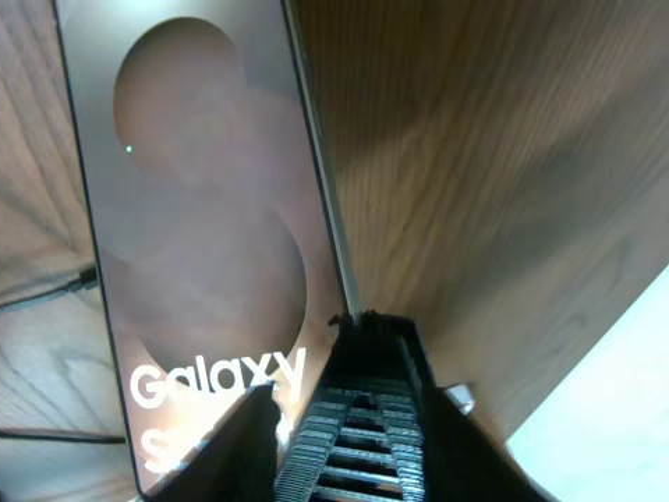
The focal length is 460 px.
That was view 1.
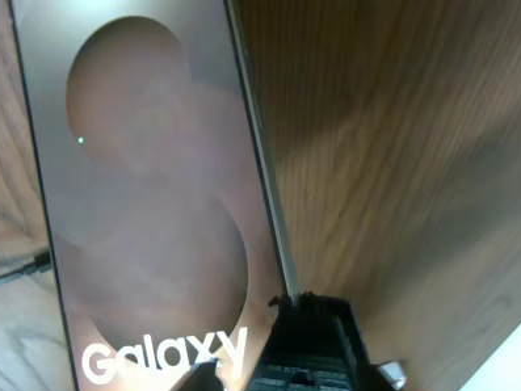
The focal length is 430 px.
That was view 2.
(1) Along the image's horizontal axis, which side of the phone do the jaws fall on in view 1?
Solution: right
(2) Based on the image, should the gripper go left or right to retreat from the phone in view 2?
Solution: right
